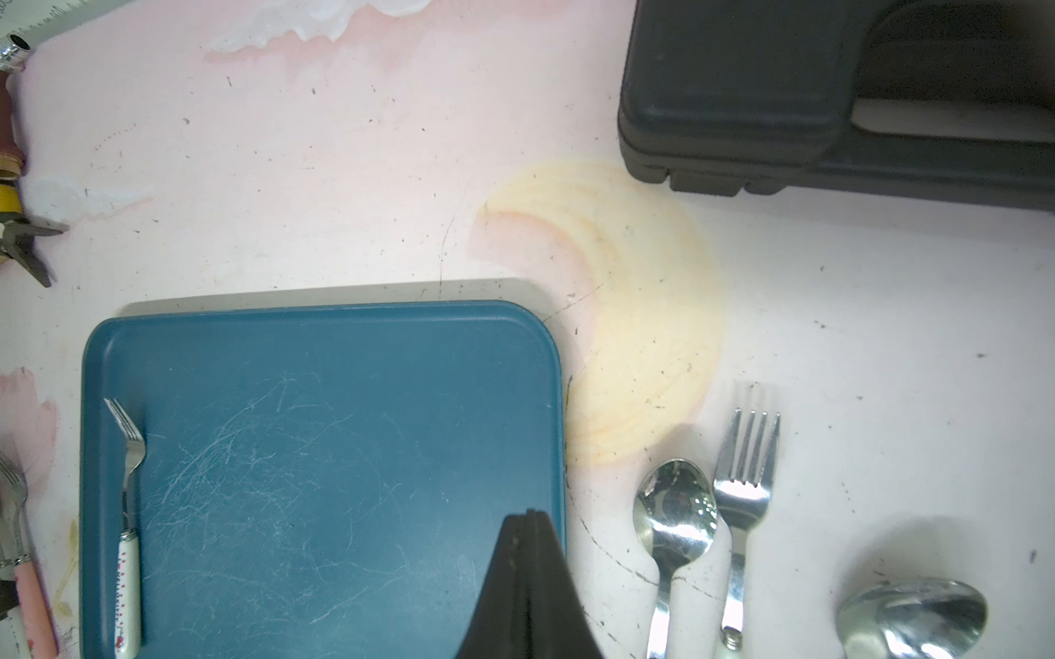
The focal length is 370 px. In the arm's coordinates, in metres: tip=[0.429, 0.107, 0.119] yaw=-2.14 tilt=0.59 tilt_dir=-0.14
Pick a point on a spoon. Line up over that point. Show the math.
Spoon: at (676, 511)
Going straight down, the gripper lands at: (577, 442)
Gap right in the image ≈ 0.044 m
Gap up in the image ≈ -0.019 m
Image right, in the arm's axes = (cos(yaw), sin(yaw)) = (cos(-2.14), sin(-2.14)) = (-0.539, -0.842)
Image up, in the arm's axes = (-sin(yaw), cos(yaw)) = (0.842, -0.539)
Move = gap right · image right + gap up · image up = 0.044 · (-0.539, -0.842) + (-0.019) · (0.842, -0.539) = (-0.040, -0.027) m
Goal = tip + move = (0.429, 0.107) + (-0.040, -0.027) = (0.389, 0.080) m
Length of the move = √((-0.040)² + (-0.027)²) = 0.048 m
Lined up before the move (within 0.02 m)? 0.048 ≥ 0.02, so no
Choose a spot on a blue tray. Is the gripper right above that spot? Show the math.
Blue tray: at (353, 435)
Going straight down, the gripper lands at: (577, 442)
Gap right in the image ≈ -0.138 m
Gap up in the image ≈ -0.005 m
Image right, in the arm's axes = (cos(yaw), sin(yaw)) = (cos(-2.14), sin(-2.14)) = (-0.539, -0.842)
Image up, in the arm's axes = (-sin(yaw), cos(yaw)) = (0.842, -0.539)
Move = gap right · image right + gap up · image up = -0.138 · (-0.539, -0.842) + (-0.005) · (0.842, -0.539) = (0.070, 0.119) m
Goal = tip + move = (0.429, 0.107) + (0.070, 0.119) = (0.499, 0.226) m
Length of the move = √(0.070² + 0.119²) = 0.138 m
Lined up (within 0.02 m)? 0.138 ≥ 0.02, so no
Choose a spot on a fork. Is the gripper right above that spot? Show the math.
Fork: at (742, 476)
Going straight down, the gripper lands at: (577, 442)
Gap right in the image ≈ 0.076 m
Gap up in the image ≈ -0.009 m
Image right, in the arm's axes = (cos(yaw), sin(yaw)) = (cos(-2.14), sin(-2.14)) = (-0.539, -0.842)
Image up, in the arm's axes = (-sin(yaw), cos(yaw)) = (0.842, -0.539)
Move = gap right · image right + gap up · image up = 0.076 · (-0.539, -0.842) + (-0.009) · (0.842, -0.539) = (-0.049, -0.059) m
Goal = tip + move = (0.429, 0.107) + (-0.049, -0.059) = (0.380, 0.048) m
Length of the move = √((-0.049)² + (-0.059)²) = 0.077 m
Lined up (within 0.02 m)? 0.077 ≥ 0.02, so no
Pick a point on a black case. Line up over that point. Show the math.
Black case: at (745, 76)
Going straight down, the gripper lands at: (577, 442)
Gap right in the image ≈ 0.063 m
Gap up in the image ≈ 0.127 m
Image right, in the arm's axes = (cos(yaw), sin(yaw)) = (cos(-2.14), sin(-2.14)) = (-0.539, -0.842)
Image up, in the arm's axes = (-sin(yaw), cos(yaw)) = (0.842, -0.539)
Move = gap right · image right + gap up · image up = 0.063 · (-0.539, -0.842) + 0.127 · (0.842, -0.539) = (0.073, -0.121) m
Goal = tip + move = (0.429, 0.107) + (0.073, -0.121) = (0.502, -0.014) m
Length of the move = √(0.073² + (-0.121)²) = 0.141 m
Lined up before the move (within 0.02 m)? 0.141 ≥ 0.02, so no
